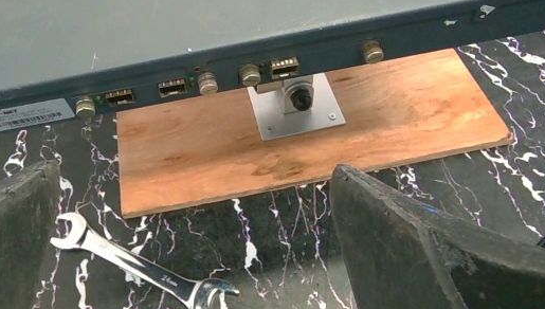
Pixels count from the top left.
Operator: The spot at (247, 1) is how far from the camera?
[a] 164mm
[b] 240mm
Robot: b
Operator: The spot at (246, 19) is how far from the camera?
[a] 476mm
[b] 334mm
[c] 235mm
Robot: c
Operator: The spot at (453, 211) is how far from the camera?
[a] 979mm
[b] 1877mm
[c] 267mm
[d] 511mm
Robot: d
Operator: The spot at (46, 79) is how far from the camera?
[a] 216mm
[b] 421mm
[c] 110mm
Robot: a
Operator: The spot at (399, 183) is how far from the camera?
[a] 143mm
[b] 75mm
[c] 527mm
[d] 275mm
Robot: c
